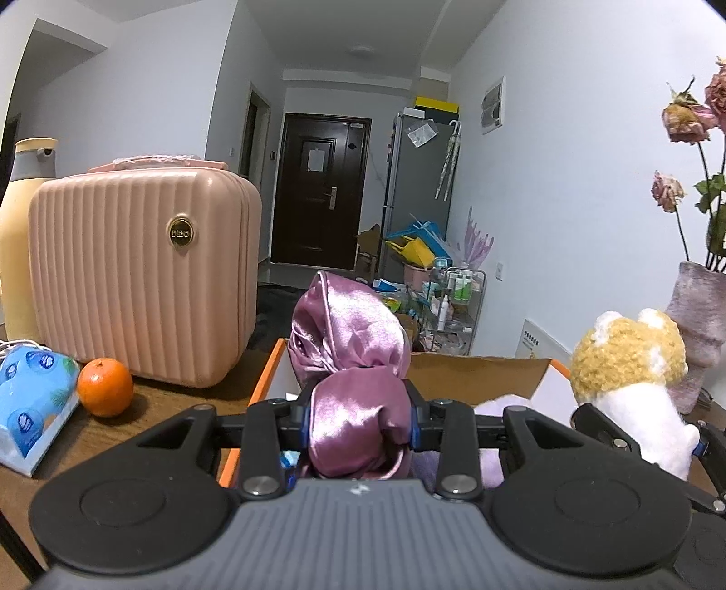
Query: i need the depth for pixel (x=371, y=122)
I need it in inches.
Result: Its depth is about 163.3in.
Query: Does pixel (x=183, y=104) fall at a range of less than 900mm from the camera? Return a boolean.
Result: false
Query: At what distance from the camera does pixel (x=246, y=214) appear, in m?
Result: Close to 0.338m.
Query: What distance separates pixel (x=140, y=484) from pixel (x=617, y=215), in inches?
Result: I get 46.3in.
